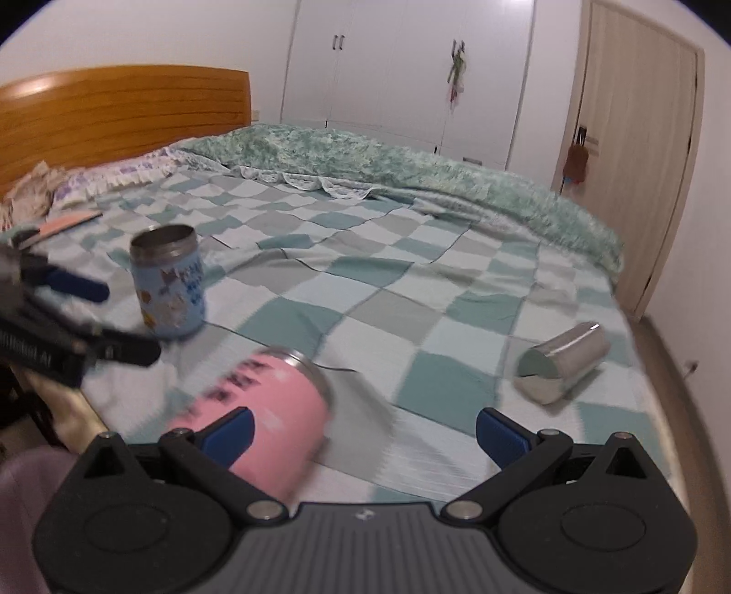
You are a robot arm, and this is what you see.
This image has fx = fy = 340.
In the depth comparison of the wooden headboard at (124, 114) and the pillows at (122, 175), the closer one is the pillows.
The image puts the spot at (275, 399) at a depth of 20.0 centimetres.
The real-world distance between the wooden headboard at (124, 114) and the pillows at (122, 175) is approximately 56.4 centimetres.
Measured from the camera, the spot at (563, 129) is 153.6 centimetres away.
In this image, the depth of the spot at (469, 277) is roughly 56.8 centimetres.
